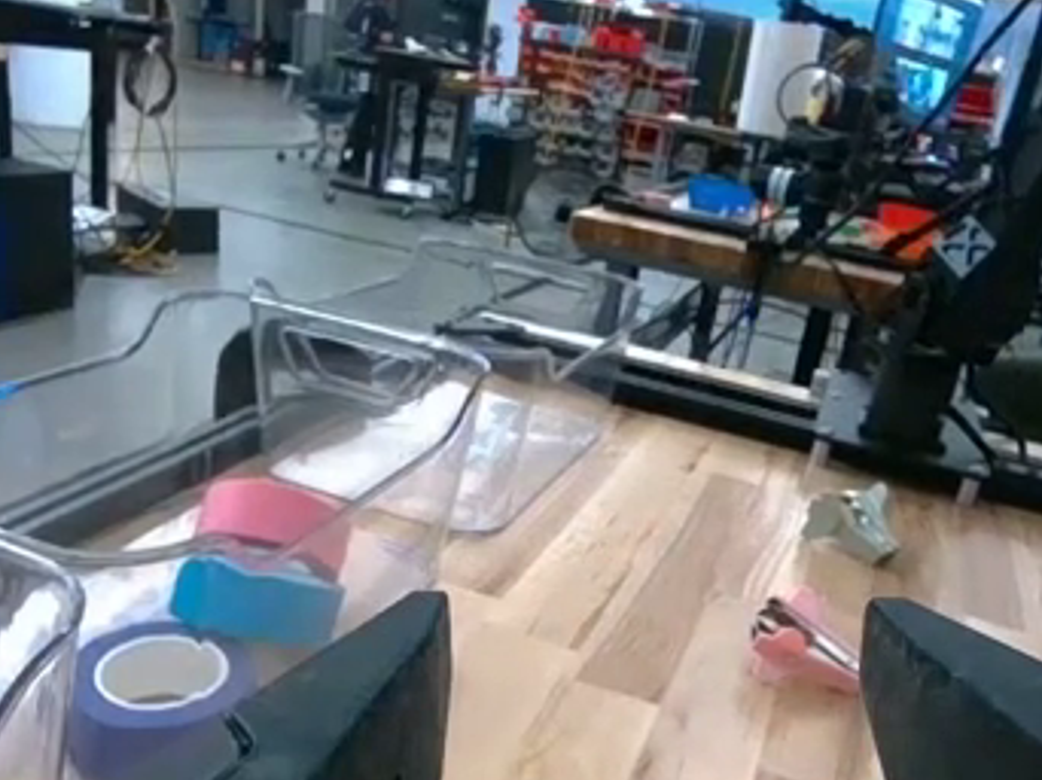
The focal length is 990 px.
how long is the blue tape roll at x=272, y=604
Roughly 0.061m.
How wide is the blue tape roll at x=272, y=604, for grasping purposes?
Roughly 0.027m.
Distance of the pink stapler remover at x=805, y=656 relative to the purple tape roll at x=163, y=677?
Roughly 0.277m.
